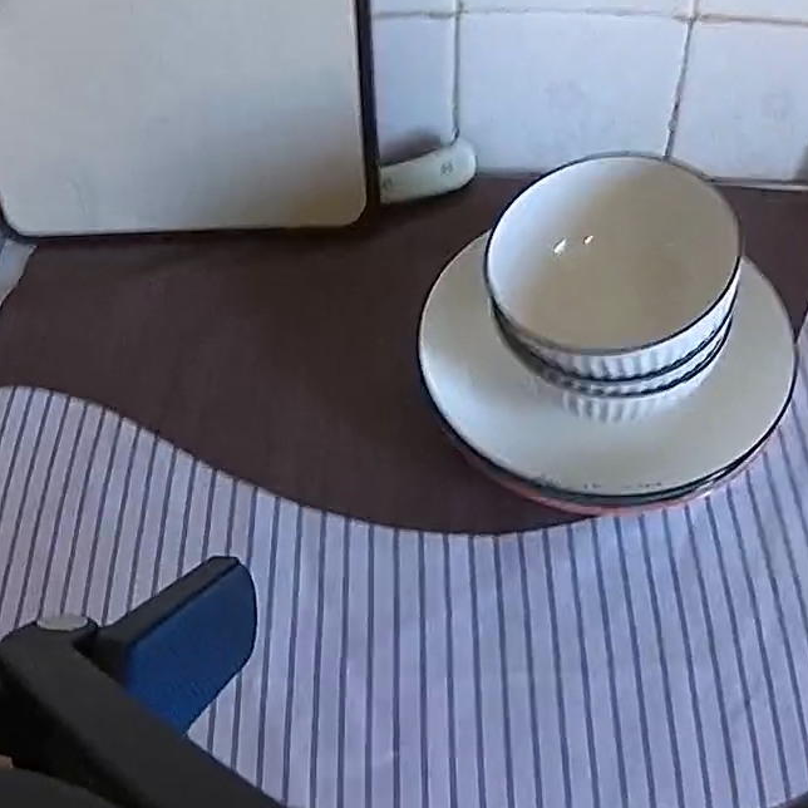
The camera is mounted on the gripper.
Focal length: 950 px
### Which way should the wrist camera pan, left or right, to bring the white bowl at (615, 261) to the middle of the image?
Right.

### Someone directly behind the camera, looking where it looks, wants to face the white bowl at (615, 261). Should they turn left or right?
Right.

